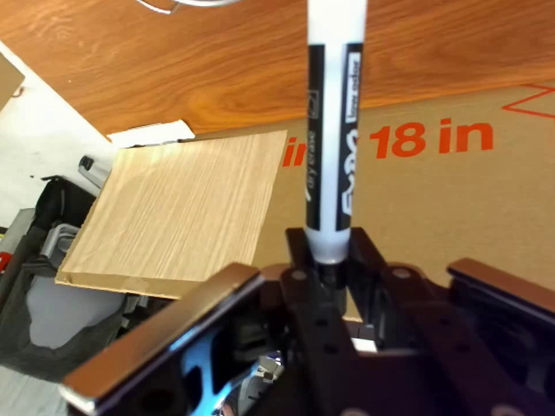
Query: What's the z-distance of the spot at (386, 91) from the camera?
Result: 32.0 centimeters or so.
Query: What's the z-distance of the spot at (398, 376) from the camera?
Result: 8.8 centimeters or so.
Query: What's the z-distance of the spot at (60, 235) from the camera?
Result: 186.8 centimeters or so.
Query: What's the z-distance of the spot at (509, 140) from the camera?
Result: 27.6 centimeters or so.
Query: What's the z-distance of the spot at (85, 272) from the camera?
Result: 40.2 centimeters or so.
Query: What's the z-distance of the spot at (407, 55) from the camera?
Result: 29.1 centimeters or so.
